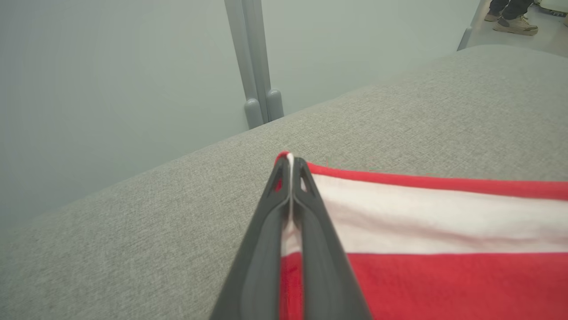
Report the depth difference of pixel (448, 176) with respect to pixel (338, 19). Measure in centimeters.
About -36.6 centimeters
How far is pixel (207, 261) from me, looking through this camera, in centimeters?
About 13.0 centimeters
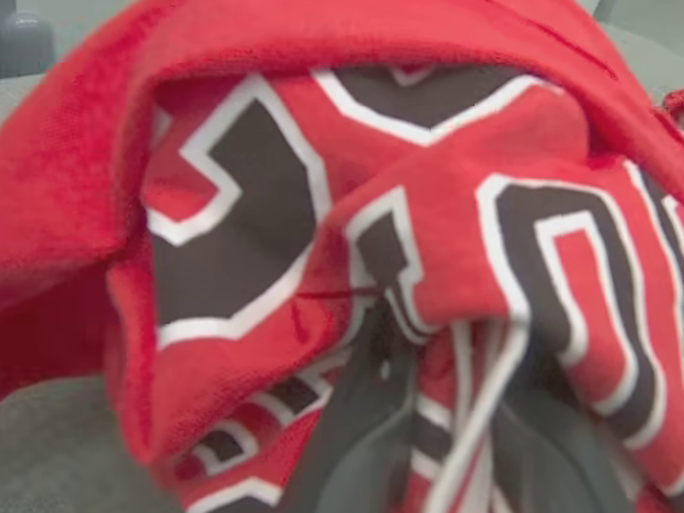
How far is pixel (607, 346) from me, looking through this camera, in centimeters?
About 7.4 centimeters
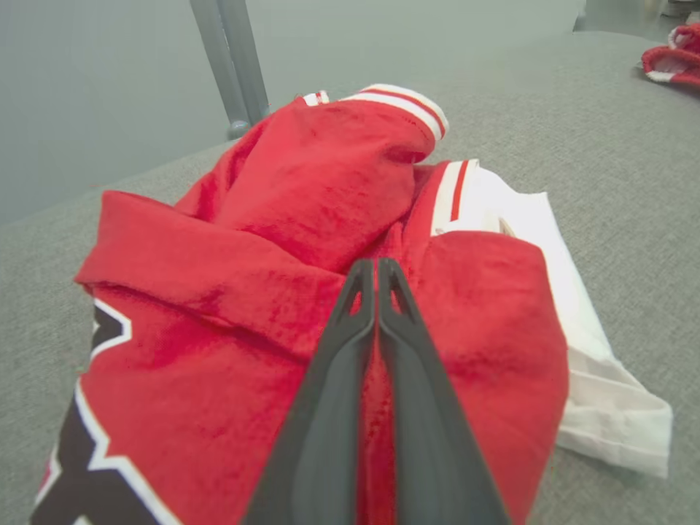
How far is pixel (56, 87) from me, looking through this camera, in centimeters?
About 41.5 centimeters
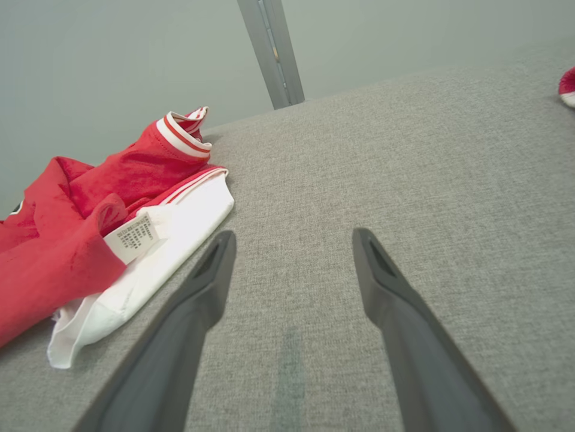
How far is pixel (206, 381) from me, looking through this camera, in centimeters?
About 14.0 centimeters
